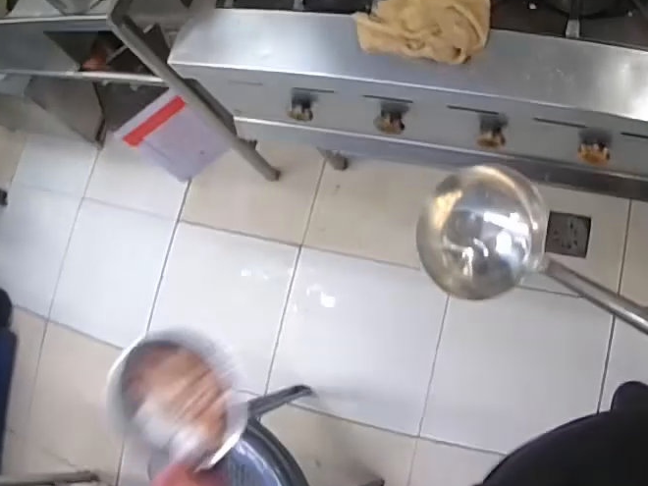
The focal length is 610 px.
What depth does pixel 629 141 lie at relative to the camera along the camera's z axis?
2.542 feet

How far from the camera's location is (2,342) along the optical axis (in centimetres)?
183.1

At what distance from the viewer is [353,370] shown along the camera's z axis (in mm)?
1508

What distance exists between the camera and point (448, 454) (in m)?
1.354

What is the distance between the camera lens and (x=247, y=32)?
0.865 metres

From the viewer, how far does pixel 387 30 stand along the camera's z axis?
775 mm

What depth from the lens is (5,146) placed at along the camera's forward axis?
2070 millimetres

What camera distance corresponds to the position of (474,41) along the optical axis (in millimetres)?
729
